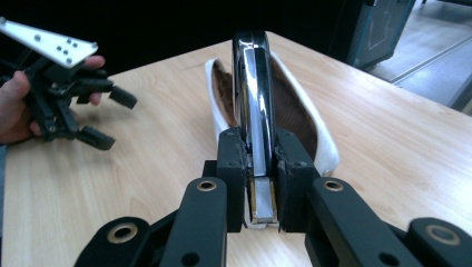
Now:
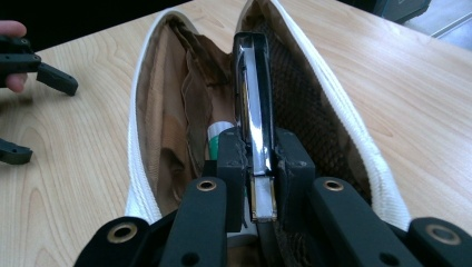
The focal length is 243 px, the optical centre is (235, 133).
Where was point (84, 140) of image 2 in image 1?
[145, 139]
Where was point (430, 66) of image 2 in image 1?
[373, 95]
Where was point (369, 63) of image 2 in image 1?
[334, 93]
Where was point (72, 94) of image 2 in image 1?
[132, 108]
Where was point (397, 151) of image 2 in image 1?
[350, 144]
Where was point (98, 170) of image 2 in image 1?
[159, 156]
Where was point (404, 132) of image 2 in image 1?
[354, 134]
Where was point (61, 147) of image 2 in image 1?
[130, 143]
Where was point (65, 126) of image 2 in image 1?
[129, 130]
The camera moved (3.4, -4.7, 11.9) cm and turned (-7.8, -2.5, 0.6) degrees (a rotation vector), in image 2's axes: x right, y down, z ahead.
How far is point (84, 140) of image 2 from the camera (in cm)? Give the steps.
Same point in image 1: (145, 139)
Lens distortion: small
With the camera's turn undone = (145, 139) rotated by (7.8, 2.5, -0.6) degrees = (156, 107)
Parallax in x = 156 - 84 = 72 px
Pixels from centre = 156 - 235 = -79 px
Depth = (focal length × move right - pixels from centre × move ahead) / parallax = (243 × 3.4 - (-79) × 11.9) / 72 = (826.2 - (-940.1)) / 72 = 1766.3 / 72 = 24.5 cm
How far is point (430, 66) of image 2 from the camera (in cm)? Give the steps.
Same point in image 1: (373, 95)
Lens distortion: small
With the camera's turn undone = (373, 95) rotated by (7.8, 2.5, -0.6) degrees = (392, 57)
Parallax in x = 392 - 430 = -38 px
Pixels from centre = 392 - 235 = 157 px
Depth = (focal length × move right - pixels from centre × move ahead) / parallax = (243 × 3.4 - 157 × 11.9) / (-38) = (826.2 - 1868.3) / (-38) = -1042.1 / (-38) = 27.4 cm
